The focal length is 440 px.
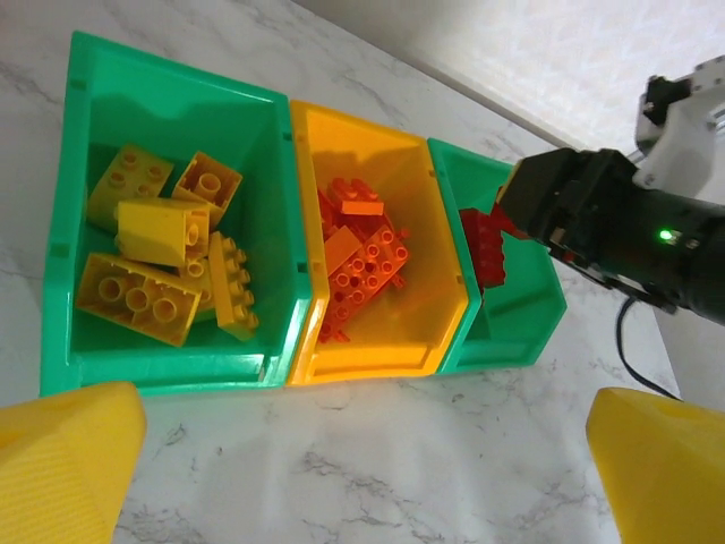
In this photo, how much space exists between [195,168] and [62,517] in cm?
23.4

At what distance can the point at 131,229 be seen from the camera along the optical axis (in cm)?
23.7

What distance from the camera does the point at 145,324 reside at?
0.786ft

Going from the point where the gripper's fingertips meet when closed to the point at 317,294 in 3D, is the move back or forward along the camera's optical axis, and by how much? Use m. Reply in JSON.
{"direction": "forward", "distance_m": 0.147}

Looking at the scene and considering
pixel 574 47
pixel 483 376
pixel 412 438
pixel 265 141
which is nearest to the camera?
pixel 265 141

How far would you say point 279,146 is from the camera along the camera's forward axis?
27.1 centimetres

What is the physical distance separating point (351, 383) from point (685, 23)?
1.912 feet

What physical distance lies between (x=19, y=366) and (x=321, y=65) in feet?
1.190

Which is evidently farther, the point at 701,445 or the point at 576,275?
the point at 576,275

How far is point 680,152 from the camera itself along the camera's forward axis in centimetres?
25.4

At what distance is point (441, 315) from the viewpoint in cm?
31.6

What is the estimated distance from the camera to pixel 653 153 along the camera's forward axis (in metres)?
0.257

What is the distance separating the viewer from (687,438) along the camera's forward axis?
0.227 feet

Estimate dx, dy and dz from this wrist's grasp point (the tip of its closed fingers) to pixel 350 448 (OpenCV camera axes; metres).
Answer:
(-0.008, 0.093, 0.210)

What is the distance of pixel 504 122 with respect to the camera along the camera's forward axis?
61.3 cm

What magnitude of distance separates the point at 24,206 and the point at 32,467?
0.801ft

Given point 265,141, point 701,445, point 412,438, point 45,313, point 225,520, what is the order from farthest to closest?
point 412,438
point 265,141
point 225,520
point 45,313
point 701,445

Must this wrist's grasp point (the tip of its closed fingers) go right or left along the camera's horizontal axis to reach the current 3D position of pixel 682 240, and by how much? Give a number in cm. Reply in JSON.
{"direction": "right", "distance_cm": 16.1}

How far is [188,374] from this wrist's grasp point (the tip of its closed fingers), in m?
0.166

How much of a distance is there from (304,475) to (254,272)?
0.437ft

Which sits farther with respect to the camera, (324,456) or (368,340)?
(368,340)

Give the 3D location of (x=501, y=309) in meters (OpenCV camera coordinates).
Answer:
(0.133, 0.038, 0.420)

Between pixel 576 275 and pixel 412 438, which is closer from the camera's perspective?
pixel 412 438

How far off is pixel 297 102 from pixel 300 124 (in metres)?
0.018

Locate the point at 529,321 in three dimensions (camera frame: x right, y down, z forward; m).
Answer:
(0.150, 0.046, 0.394)

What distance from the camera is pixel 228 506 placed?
9.88 inches

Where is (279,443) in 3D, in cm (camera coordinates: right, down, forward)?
(-5.2, 11.0, 28.0)
